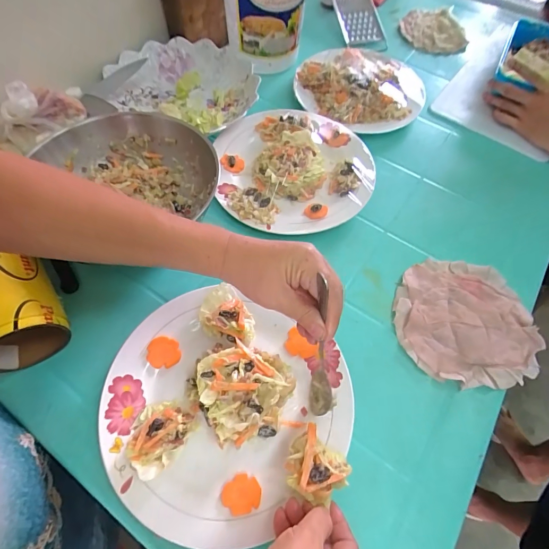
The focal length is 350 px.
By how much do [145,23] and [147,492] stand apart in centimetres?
72.7

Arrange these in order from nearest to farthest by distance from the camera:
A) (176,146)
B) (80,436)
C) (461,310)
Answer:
(80,436), (461,310), (176,146)

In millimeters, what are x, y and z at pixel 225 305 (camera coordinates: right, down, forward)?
(-58, 37, 410)

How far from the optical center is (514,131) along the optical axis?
1.993 feet

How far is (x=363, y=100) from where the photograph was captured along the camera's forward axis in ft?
1.952

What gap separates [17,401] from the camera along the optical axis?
0.372 m

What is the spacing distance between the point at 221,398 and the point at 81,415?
0.164m

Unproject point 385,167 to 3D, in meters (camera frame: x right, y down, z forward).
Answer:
(0.184, -0.177, 0.574)

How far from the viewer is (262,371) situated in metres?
0.353

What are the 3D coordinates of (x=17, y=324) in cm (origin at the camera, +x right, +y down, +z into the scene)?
(-24.5, 4.8, 33.0)

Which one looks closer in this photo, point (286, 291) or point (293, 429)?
point (286, 291)

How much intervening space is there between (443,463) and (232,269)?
0.303 meters

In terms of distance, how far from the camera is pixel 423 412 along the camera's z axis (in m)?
0.391

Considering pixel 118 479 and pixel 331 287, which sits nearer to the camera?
pixel 331 287

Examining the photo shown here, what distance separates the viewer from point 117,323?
1.400ft

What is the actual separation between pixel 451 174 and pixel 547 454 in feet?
2.423

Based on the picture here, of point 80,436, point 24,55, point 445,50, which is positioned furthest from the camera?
point 445,50

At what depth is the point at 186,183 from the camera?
0.509m

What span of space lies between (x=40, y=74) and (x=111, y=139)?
0.679 feet

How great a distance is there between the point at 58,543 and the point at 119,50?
0.701 meters

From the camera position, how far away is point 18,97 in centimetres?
46.0

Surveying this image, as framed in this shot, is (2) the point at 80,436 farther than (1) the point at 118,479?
Yes

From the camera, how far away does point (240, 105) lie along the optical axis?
1.931 ft
